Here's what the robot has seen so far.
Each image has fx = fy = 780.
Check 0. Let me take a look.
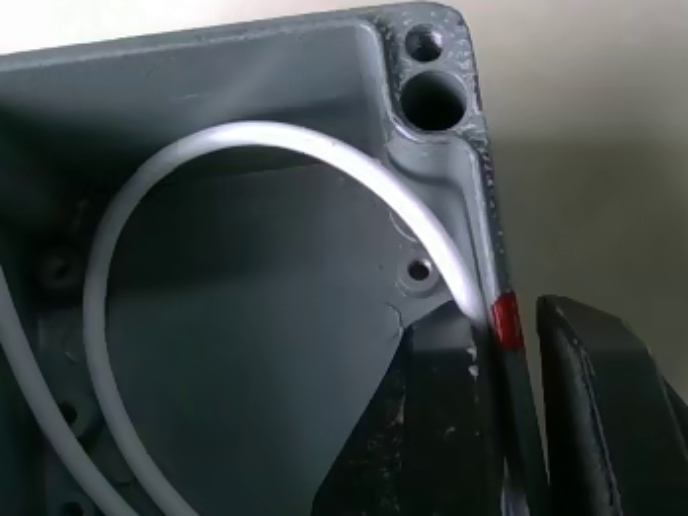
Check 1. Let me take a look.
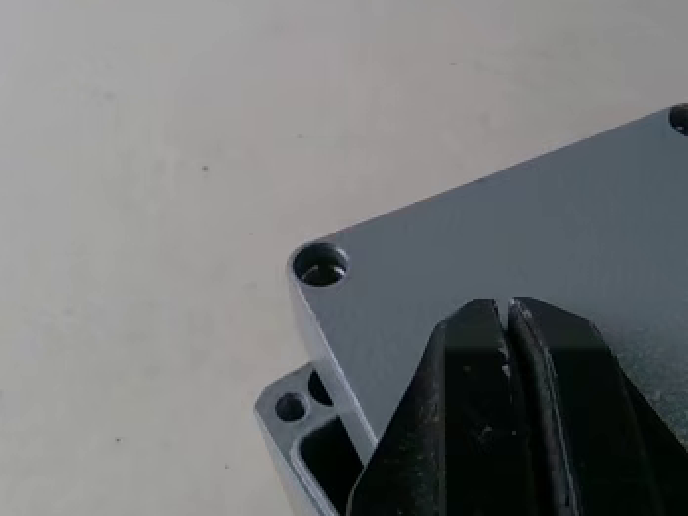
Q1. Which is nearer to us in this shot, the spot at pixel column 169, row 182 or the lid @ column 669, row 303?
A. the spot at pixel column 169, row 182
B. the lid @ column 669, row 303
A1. B. the lid @ column 669, row 303

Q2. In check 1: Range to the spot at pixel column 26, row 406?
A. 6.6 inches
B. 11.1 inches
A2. A. 6.6 inches

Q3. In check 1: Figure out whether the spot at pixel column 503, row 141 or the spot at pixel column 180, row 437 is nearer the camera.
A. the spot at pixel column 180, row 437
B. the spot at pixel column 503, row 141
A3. A. the spot at pixel column 180, row 437

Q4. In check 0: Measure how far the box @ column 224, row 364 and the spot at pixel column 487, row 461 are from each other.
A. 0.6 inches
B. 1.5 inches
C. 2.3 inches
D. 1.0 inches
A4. C. 2.3 inches

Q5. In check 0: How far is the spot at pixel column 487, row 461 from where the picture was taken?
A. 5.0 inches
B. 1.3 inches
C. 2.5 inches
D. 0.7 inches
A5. C. 2.5 inches

